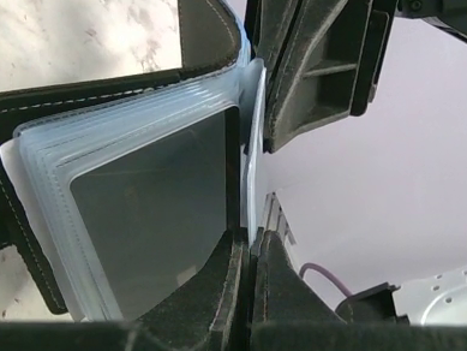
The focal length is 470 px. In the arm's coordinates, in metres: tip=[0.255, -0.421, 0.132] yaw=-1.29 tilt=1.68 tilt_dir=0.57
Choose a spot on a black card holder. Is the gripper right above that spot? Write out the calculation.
Black card holder: pixel (24, 103)
Spot straight below the gripper: (128, 280)
Gap right in the picture: about -0.064 m
Gap up in the picture: about 0.010 m
Picture right, in the arm's axes = (cos(yaw), sin(yaw)) = (cos(-1.29), sin(-1.29)) = (0.277, -0.961)
Picture up, in the arm's axes = (-sin(yaw), cos(yaw)) = (0.961, 0.277)
Move = gap right * picture right + gap up * picture up = -0.064 * (0.277, -0.961) + 0.010 * (0.961, 0.277) = (-0.008, 0.064) m
Target = tip + move = (0.255, -0.421) + (-0.008, 0.064) = (0.247, -0.357) m
Distance to move = sqrt((-0.008)^2 + 0.064^2) = 0.064 m
Lined up (within 0.02 m)? 0.064 >= 0.02, so no
